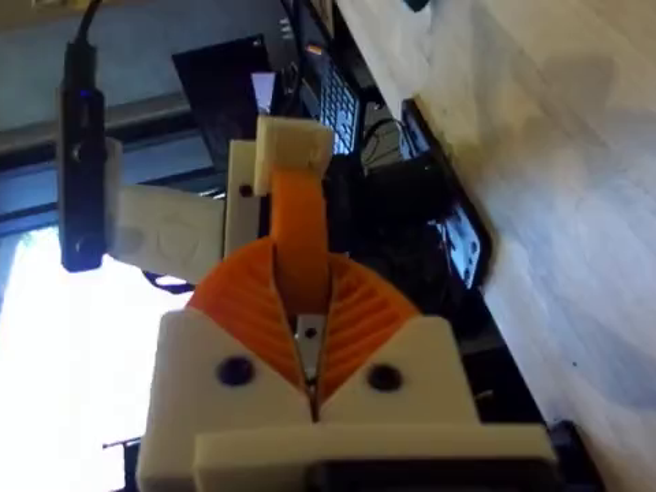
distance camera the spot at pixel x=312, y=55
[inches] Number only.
38.0
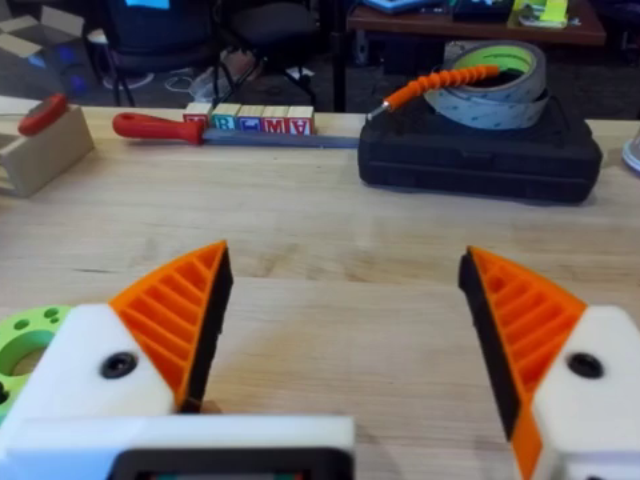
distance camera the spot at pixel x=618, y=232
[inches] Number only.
17.5
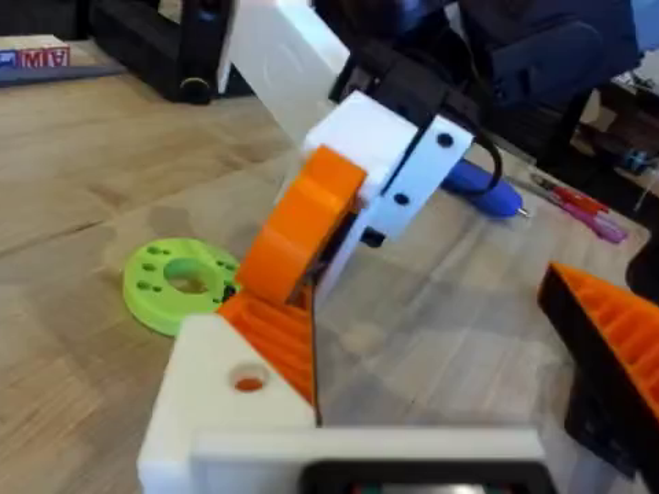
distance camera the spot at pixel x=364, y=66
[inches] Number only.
8.8
